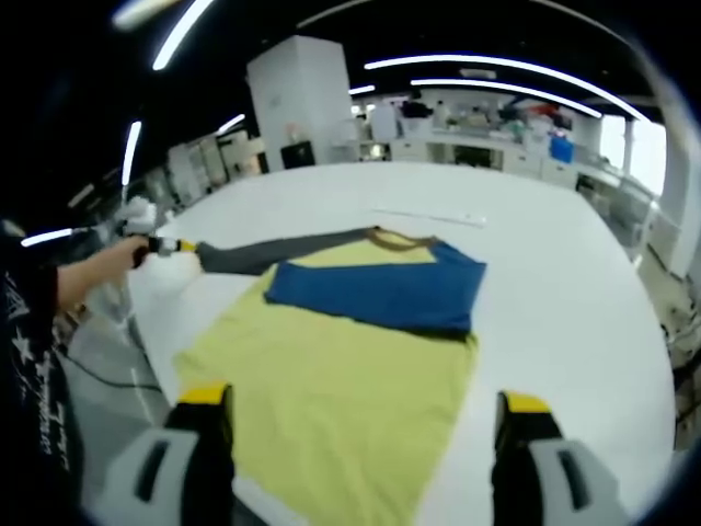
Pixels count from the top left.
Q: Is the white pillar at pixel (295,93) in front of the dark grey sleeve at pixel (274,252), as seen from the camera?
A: No
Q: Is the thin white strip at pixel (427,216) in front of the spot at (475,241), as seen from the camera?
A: No
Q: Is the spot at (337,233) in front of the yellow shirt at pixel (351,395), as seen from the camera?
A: No
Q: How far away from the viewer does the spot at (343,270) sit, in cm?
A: ~36 cm
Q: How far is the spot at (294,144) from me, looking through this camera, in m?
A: ~2.38 m
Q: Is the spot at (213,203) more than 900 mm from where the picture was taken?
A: Yes
